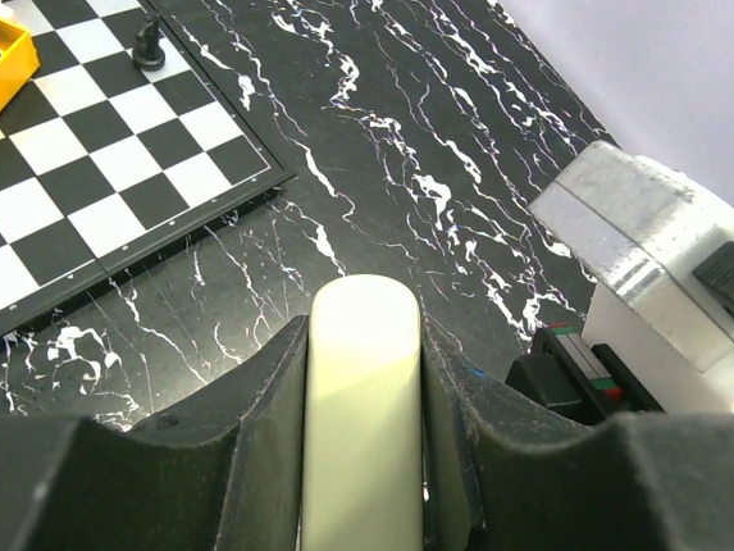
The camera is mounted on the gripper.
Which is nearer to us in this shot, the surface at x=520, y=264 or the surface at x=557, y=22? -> The surface at x=520, y=264
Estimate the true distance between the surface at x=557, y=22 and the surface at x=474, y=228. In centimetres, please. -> 32.1 cm
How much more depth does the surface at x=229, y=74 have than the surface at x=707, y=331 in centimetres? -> 34.3 cm
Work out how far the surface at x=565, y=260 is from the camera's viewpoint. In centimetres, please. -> 48.7 cm
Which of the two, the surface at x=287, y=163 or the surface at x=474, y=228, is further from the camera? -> The surface at x=474, y=228
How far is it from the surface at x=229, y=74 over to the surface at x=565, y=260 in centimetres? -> 35.7 cm
